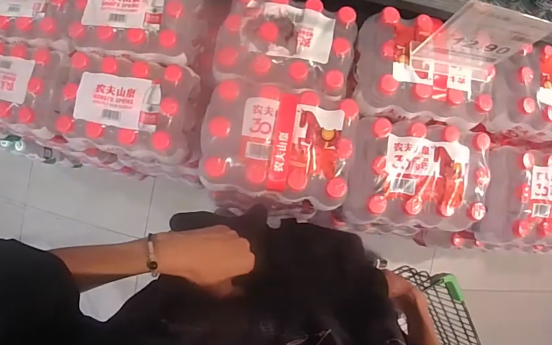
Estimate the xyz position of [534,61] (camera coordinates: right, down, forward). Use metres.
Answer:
(0.496, -0.191, 0.643)

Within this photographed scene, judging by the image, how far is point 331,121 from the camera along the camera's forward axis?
0.604 metres

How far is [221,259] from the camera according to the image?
468mm

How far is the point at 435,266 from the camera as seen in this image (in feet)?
5.170

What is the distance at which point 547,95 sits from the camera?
0.626m

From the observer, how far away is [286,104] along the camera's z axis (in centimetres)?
59.7

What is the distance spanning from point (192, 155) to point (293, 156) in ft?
0.886

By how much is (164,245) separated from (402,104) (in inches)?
17.28

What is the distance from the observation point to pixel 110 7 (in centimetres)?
64.5

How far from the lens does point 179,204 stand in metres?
1.618

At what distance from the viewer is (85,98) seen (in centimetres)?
64.1

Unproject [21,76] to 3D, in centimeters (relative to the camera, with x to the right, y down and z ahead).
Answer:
(-46.8, -16.8, 63.5)

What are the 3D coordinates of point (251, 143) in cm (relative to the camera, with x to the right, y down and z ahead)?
(-3.5, -4.2, 59.3)

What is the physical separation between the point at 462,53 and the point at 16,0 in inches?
33.39

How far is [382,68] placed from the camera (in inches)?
25.09
